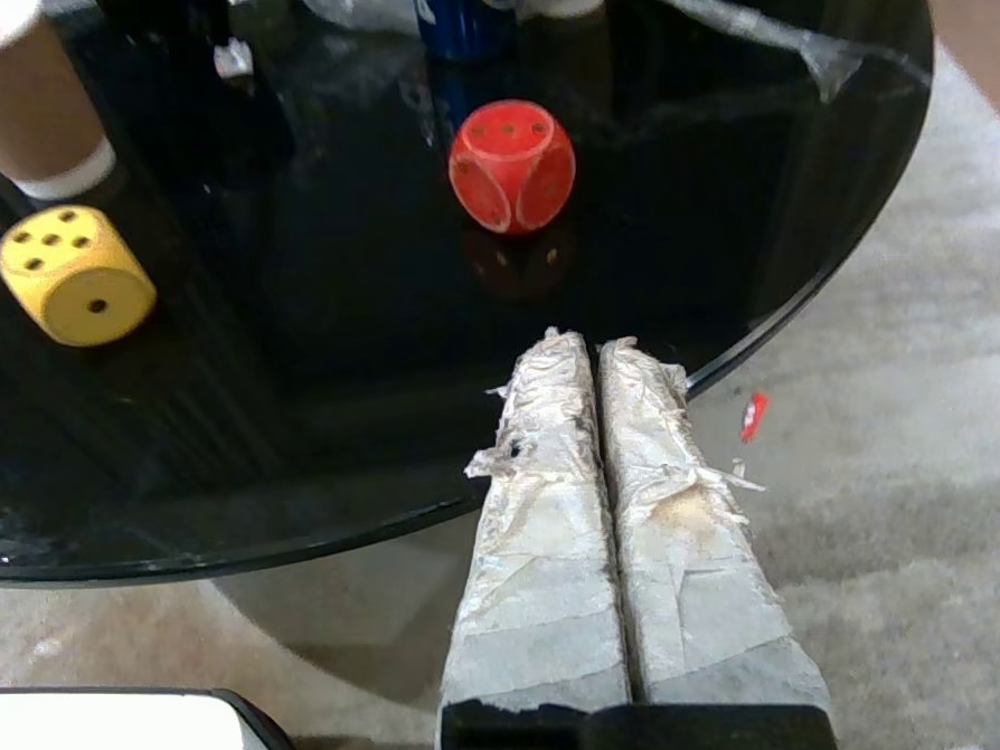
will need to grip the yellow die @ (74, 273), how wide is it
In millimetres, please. 53 mm
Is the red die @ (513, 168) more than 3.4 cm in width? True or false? true
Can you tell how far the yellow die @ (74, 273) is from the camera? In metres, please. 0.328 m
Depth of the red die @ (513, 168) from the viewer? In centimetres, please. 35.2 cm
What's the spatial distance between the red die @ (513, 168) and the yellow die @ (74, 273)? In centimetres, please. 20.9 cm
